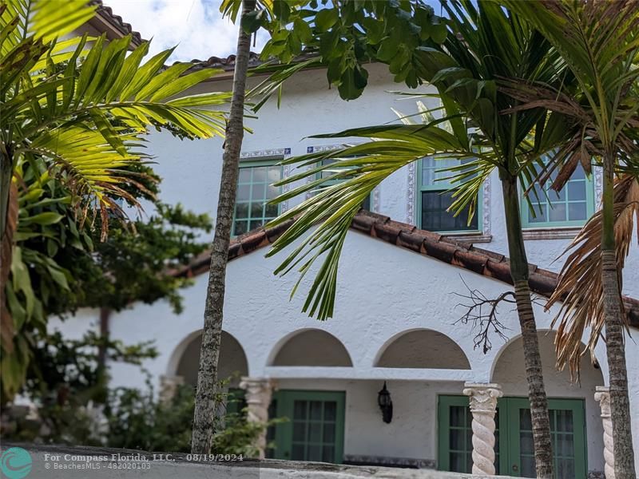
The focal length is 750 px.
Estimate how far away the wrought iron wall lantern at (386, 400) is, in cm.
654.3
